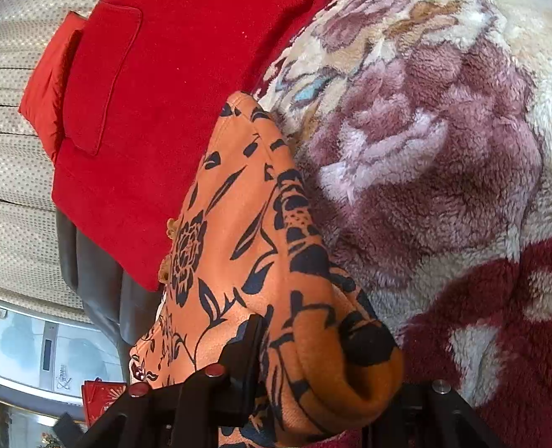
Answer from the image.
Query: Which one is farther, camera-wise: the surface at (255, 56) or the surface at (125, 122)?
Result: the surface at (125, 122)
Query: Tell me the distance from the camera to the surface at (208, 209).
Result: 0.178 meters
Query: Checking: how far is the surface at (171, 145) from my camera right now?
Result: 0.458 meters
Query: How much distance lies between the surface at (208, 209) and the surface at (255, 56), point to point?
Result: 0.305 meters
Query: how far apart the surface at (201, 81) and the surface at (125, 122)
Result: 0.217 meters
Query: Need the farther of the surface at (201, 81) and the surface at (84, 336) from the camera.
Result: the surface at (84, 336)
